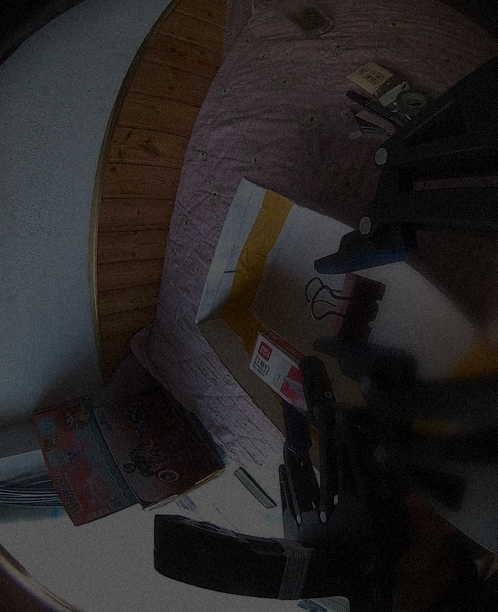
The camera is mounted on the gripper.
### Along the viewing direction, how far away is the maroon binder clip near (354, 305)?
Approximately 11.1 centimetres.

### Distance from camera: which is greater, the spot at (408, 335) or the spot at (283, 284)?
The spot at (283, 284).

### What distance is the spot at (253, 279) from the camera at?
Its depth is about 36.5 centimetres.

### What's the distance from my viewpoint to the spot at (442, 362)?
About 21.6 centimetres.

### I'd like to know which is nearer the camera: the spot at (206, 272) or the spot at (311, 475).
The spot at (311, 475) is in front.

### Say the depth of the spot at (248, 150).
36.8 centimetres, roughly.

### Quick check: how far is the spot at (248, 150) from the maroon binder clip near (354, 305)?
About 39.3 centimetres apart.

